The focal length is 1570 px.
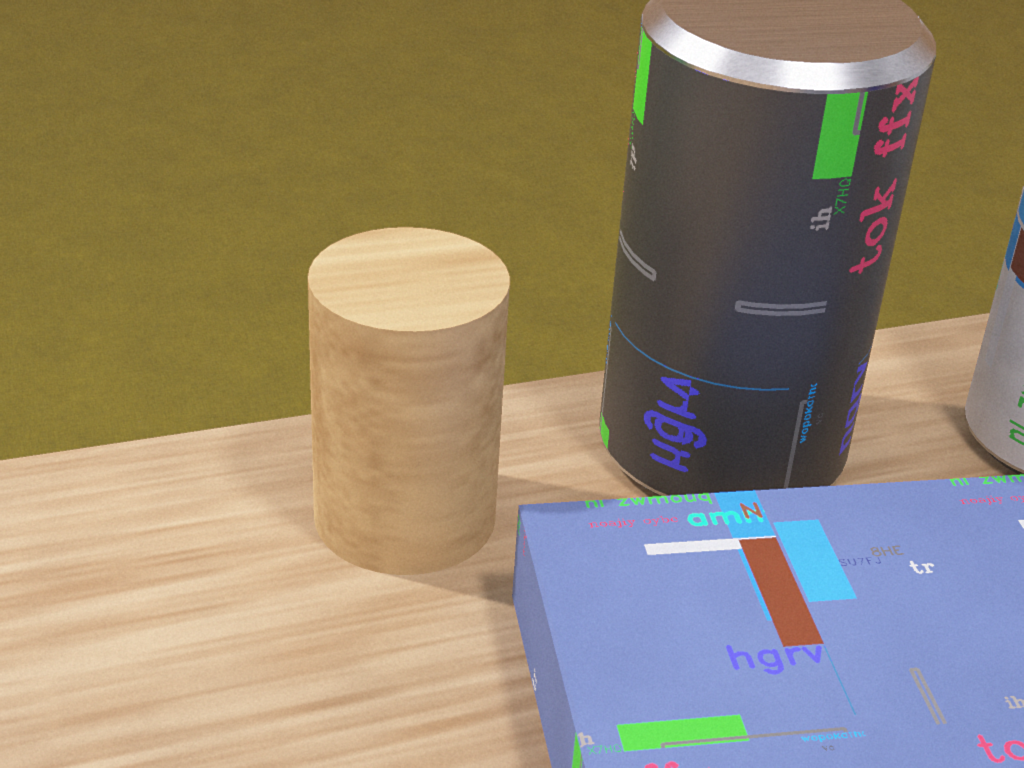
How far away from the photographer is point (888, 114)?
13.21 inches

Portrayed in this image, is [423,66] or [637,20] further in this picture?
[637,20]

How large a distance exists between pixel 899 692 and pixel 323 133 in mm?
2066

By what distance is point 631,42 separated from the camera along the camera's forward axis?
2.644 m

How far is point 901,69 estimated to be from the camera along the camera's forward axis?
1.093 feet

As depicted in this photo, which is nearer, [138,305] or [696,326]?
[696,326]

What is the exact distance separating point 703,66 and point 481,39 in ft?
7.696

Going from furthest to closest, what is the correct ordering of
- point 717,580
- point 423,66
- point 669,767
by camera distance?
1. point 423,66
2. point 717,580
3. point 669,767

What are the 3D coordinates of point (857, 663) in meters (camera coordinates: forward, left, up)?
(0.314, -0.069, -0.056)

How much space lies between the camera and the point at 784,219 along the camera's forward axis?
1.127ft

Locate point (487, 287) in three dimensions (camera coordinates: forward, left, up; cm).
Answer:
(34.9, 0.5, 2.1)

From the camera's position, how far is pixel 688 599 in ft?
1.072

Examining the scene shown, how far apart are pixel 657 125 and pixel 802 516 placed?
0.306ft

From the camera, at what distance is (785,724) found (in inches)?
11.78

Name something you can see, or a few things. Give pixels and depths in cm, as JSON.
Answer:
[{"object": "can", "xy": [757, 236], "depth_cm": 34.6}]

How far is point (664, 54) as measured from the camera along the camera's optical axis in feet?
1.116

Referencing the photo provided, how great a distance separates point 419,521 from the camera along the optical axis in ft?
1.190

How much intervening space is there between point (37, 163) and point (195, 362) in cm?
55.7
